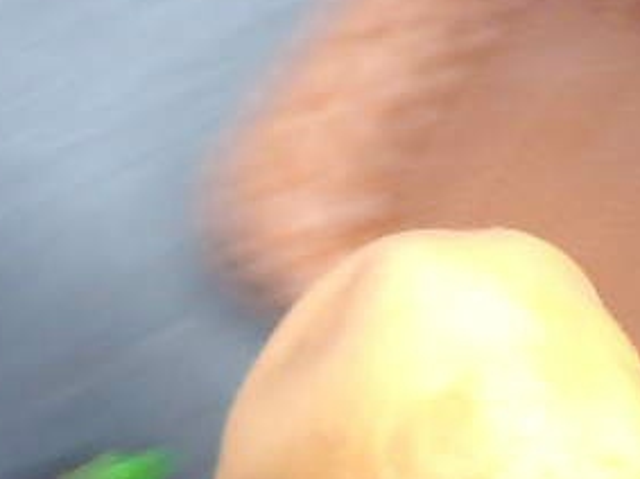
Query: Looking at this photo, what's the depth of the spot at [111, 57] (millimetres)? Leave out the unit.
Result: 592
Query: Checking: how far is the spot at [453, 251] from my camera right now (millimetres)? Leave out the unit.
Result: 104
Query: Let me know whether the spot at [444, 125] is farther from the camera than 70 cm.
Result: No.
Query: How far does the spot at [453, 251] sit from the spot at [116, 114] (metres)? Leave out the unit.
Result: 0.484
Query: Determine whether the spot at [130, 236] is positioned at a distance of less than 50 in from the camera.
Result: Yes.
